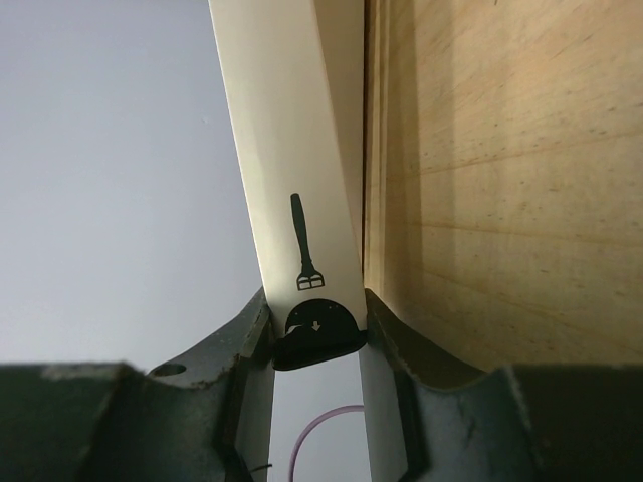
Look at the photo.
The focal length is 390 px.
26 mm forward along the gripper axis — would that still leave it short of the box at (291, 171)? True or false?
False.
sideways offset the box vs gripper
Left 8 mm.
